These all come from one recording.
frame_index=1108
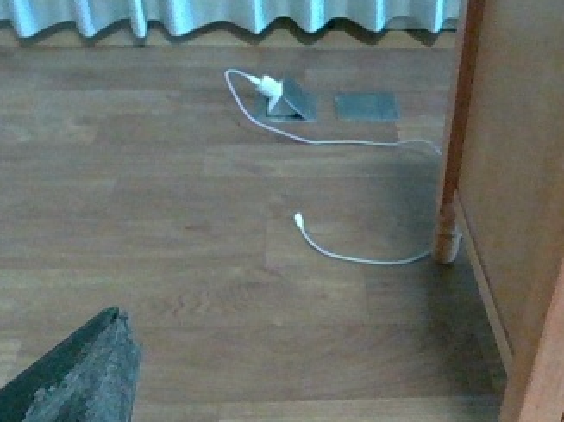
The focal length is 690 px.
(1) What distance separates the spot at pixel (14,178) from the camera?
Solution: Roughly 113.6 centimeters from the viewpoint.
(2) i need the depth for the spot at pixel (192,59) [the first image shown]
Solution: Roughly 153.2 centimeters from the viewpoint.
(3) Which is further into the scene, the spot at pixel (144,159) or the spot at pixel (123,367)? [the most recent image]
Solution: Looks like the spot at pixel (144,159).
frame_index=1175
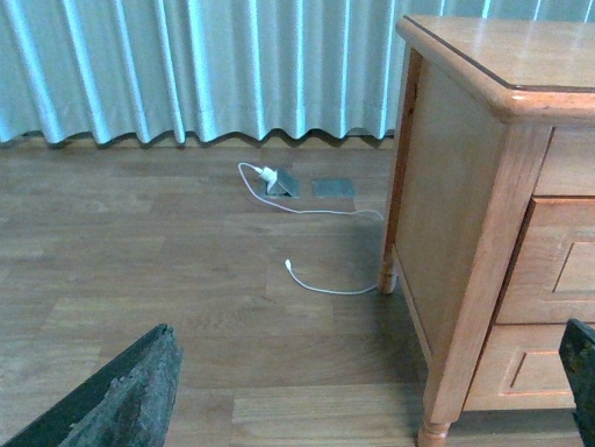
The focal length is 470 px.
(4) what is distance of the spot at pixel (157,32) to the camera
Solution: 140.6 centimeters, roughly.
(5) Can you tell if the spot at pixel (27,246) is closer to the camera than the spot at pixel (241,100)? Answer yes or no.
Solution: Yes.
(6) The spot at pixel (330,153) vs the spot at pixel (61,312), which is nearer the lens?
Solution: It looks like the spot at pixel (61,312) is nearer.
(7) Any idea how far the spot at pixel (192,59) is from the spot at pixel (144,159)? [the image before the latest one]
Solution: Just about 42.7 centimeters.
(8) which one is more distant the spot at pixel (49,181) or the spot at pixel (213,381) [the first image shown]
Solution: My answer is the spot at pixel (49,181).
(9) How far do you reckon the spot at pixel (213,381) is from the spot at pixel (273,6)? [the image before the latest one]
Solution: approx 103.2 centimeters
